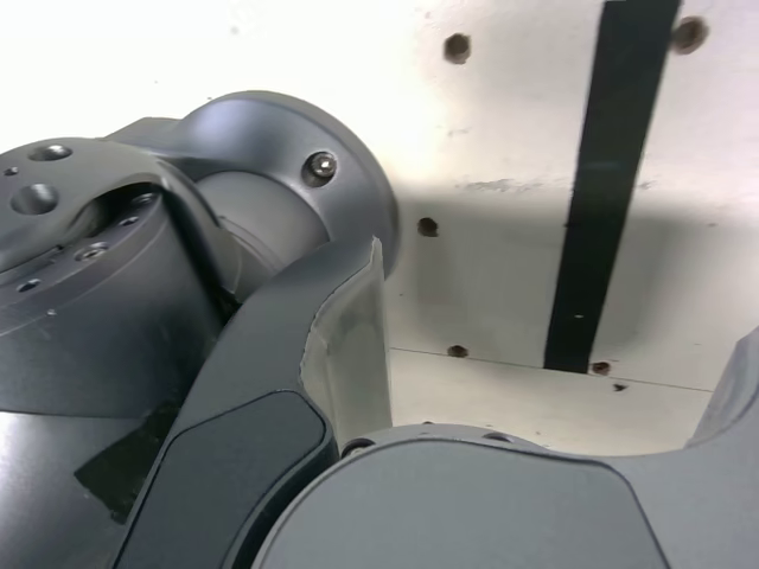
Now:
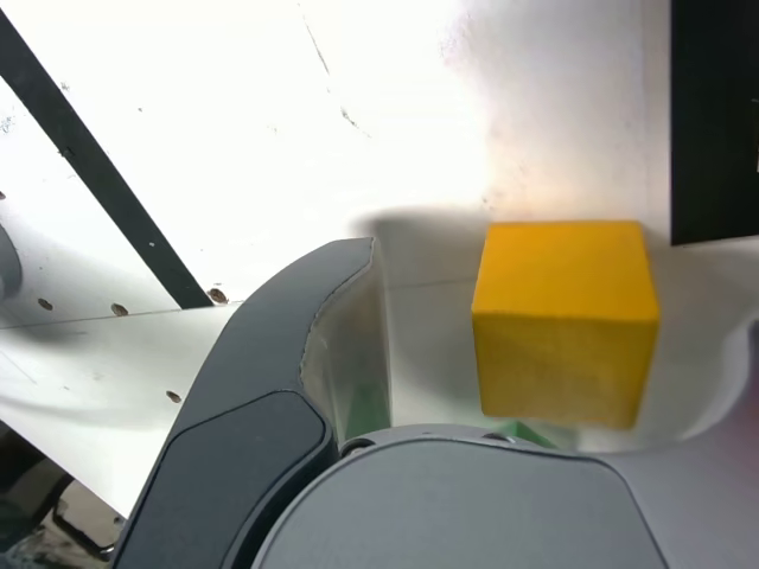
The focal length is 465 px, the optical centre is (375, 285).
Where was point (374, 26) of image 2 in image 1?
out of view
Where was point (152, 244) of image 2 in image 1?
[579, 316]
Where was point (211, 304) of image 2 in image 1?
[585, 372]
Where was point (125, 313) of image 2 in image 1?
[462, 355]
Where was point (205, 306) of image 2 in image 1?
[575, 372]
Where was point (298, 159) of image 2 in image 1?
out of view
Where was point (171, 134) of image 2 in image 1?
[718, 253]
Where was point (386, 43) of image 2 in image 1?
out of view
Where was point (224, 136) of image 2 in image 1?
out of view
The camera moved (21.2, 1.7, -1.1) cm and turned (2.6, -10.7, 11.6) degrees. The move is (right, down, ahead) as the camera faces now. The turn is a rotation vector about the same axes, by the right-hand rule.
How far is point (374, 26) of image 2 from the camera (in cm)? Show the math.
Same point in image 1: out of view, so can't triangulate
Depth by eye ≈ 11.2 cm
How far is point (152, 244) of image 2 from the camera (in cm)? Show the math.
Same point in image 1: (579, 316)
Lens distortion: small
Without the rotation = (579, 316) rotated by (-2.6, 10.7, -11.6) degrees = (698, 286)
Disparity in x = 698 − 152 = 546 px
Pixels from centre = 698 − 375 = 323 px
Depth = (focal length × move right − pixels from centre × move ahead) ÷ disparity = (465 × 21.2 − 323 × (-1.1)) ÷ 546 = (9858 − (-355.3)) ÷ 546 = 10213.3 ÷ 546 = 18.7 cm
